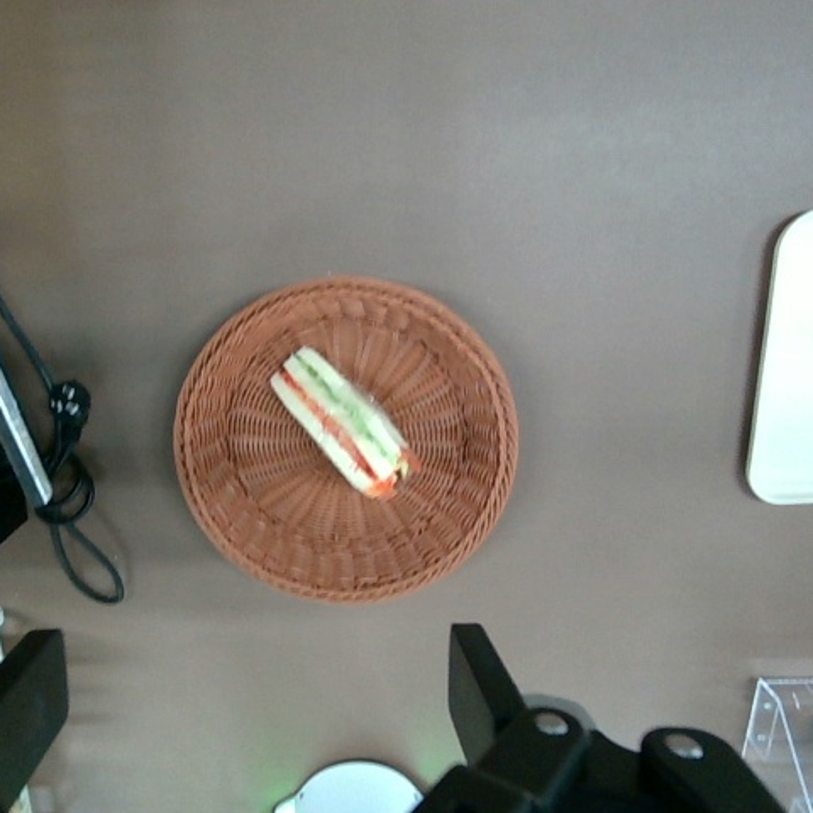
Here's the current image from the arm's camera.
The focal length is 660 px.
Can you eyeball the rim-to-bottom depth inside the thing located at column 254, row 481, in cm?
Approx. 4 cm.

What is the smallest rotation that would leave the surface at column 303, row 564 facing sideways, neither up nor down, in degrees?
Approx. 37°.

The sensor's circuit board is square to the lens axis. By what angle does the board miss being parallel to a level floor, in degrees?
Approx. 16°.

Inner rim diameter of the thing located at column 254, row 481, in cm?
Approx. 27 cm.

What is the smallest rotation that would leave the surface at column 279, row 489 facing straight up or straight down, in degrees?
Approx. 2°.

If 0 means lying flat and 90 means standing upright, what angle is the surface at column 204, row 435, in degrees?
Approx. 58°.

